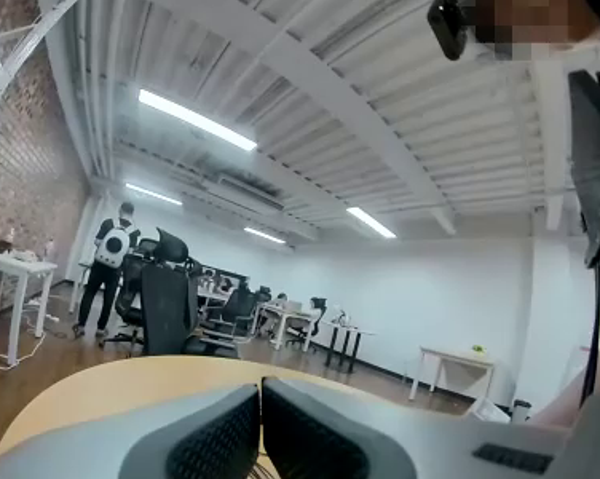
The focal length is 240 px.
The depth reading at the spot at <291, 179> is 3.5 meters.
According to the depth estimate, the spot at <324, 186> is 3.8 meters from the camera.
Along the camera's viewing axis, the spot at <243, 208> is 4.7 meters out.
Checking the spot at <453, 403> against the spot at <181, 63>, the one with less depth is the spot at <181, 63>.
